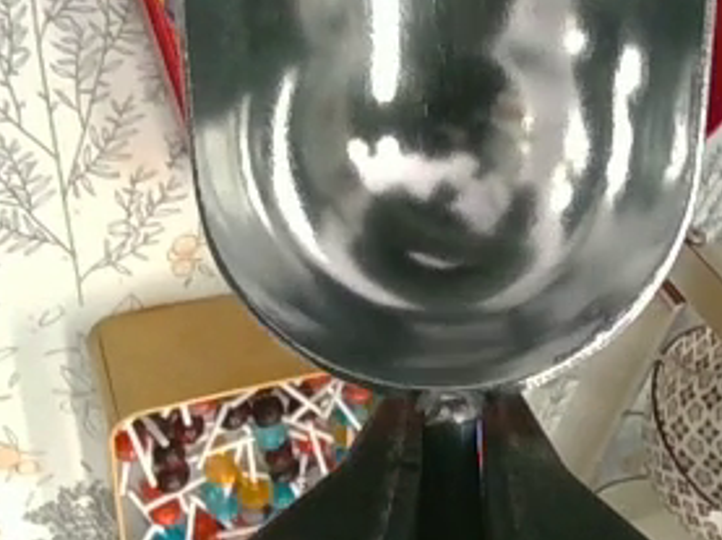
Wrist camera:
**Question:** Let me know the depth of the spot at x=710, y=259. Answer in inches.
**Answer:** 15 inches

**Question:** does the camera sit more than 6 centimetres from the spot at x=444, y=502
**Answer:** Yes

